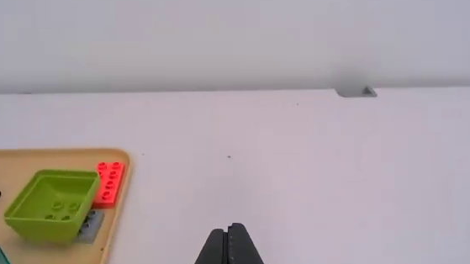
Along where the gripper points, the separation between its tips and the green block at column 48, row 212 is 0.159 m.
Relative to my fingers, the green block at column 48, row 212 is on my left.
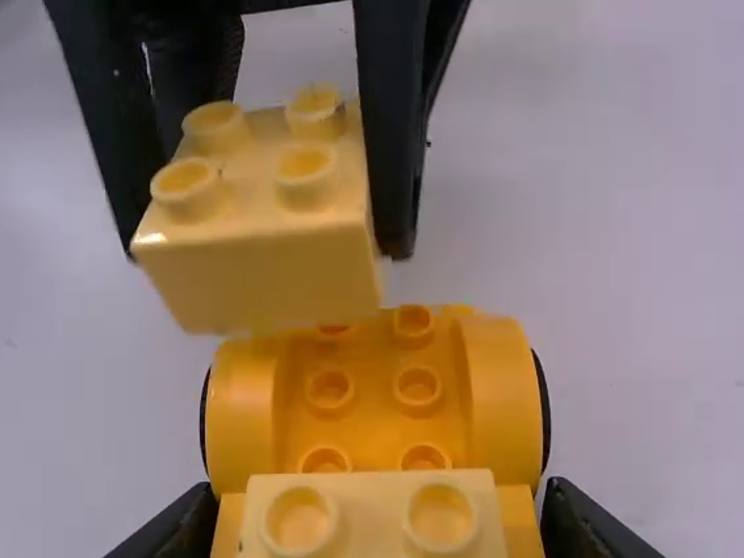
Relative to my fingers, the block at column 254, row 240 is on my left.
